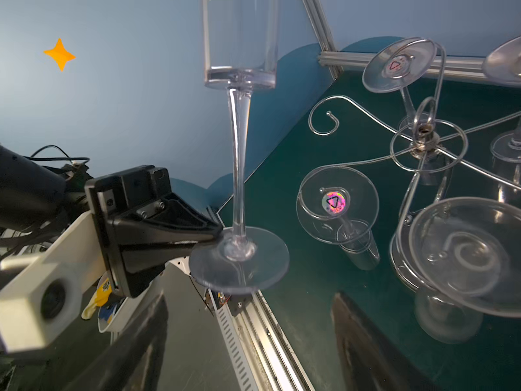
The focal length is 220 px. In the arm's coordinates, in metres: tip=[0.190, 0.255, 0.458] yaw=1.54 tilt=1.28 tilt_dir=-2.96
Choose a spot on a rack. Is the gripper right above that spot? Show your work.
Rack: pixel (426, 143)
Going straight down, the gripper lands at: (395, 370)
Offset right in the picture ≈ 0.126 m
Offset up in the picture ≈ 0.132 m
Picture right, in the arm's axes = (cos(yaw), sin(yaw)) = (cos(1.54), sin(1.54)) = (0.031, 1.000)
Picture up, in the arm's axes = (-sin(yaw), cos(yaw)) = (-1.000, 0.031)
Move = offset right × picture right + offset up × picture up = 0.126 × (0.031, 1.000) + 0.132 × (-1.000, 0.031) = (-0.128, 0.130) m
New position = tip + move = (0.190, 0.255) + (-0.128, 0.130) = (0.062, 0.385) m
Distance to move = √((-0.128)² + 0.130²) = 0.182 m
Lined up (within 0.02 m)? 0.182 ≥ 0.02, so no
